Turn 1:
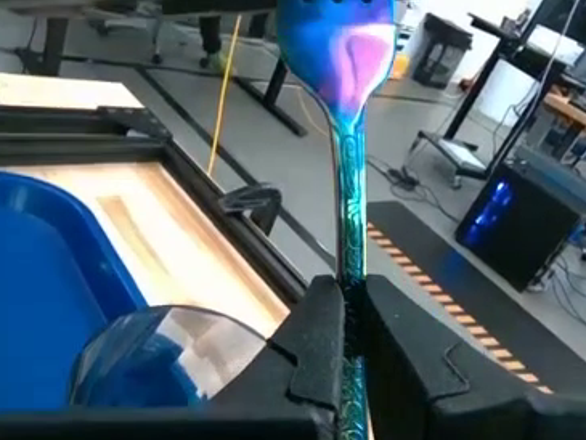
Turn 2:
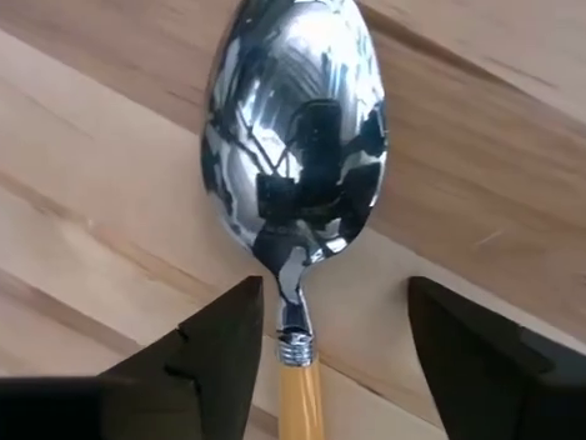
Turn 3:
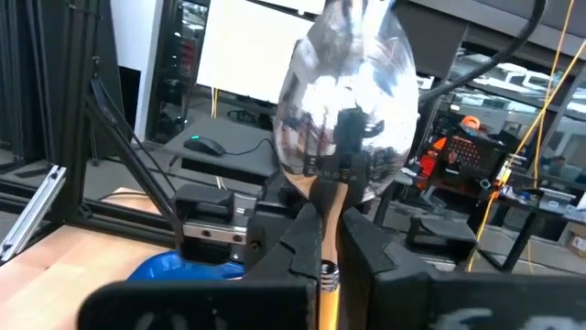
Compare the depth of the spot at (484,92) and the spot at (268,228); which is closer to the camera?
The spot at (268,228) is closest.
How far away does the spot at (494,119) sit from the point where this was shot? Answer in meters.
The depth is 3.49 m.
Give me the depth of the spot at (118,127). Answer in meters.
I'd estimate 0.48 m.
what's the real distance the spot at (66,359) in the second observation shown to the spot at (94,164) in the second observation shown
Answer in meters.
roughly 0.10 m
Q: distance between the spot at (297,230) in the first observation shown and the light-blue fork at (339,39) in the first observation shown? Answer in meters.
Around 2.14 m, point to point.
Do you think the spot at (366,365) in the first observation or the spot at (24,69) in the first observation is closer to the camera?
The spot at (366,365) in the first observation is closest.
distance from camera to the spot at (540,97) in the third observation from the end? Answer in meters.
The spot at (540,97) in the third observation from the end sits about 2.96 m away.
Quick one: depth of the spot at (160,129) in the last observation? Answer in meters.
3.51 m or so.
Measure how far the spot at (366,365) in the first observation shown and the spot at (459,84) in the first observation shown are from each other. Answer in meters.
I get 5.95 m.
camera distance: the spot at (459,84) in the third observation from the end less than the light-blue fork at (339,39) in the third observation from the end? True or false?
false
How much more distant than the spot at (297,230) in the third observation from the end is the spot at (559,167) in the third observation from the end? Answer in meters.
The spot at (559,167) in the third observation from the end is 0.35 m farther back.
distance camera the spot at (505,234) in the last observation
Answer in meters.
Roughly 3.74 m from the viewpoint.
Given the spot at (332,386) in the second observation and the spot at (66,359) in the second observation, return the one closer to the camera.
I'd say the spot at (332,386) in the second observation.
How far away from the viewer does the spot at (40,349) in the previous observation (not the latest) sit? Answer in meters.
It's roughly 0.17 m from the lens.
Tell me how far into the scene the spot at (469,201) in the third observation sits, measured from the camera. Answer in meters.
Depth: 2.45 m.
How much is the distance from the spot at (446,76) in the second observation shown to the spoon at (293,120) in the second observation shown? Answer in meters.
About 0.03 m, straight-line.
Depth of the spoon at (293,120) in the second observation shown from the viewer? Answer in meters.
Somewhere near 0.08 m.
